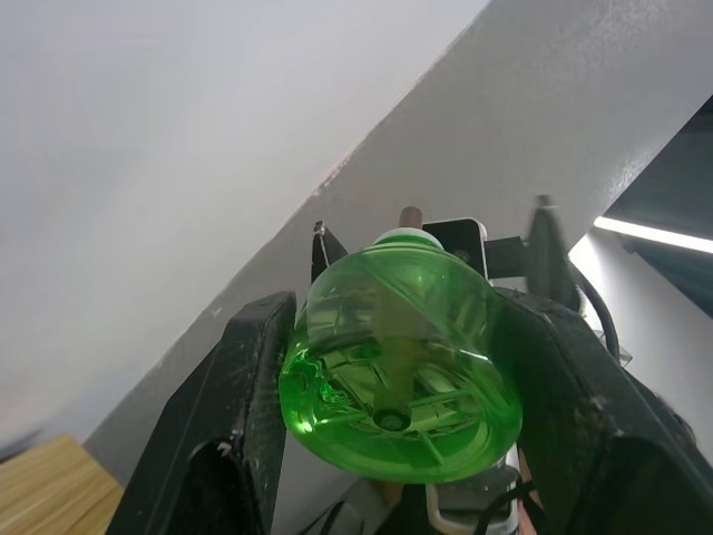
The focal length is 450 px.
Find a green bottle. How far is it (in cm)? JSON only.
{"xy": [394, 392], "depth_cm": 8.3}
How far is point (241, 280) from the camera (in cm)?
73.7
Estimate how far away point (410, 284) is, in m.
0.090
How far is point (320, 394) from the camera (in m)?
0.087
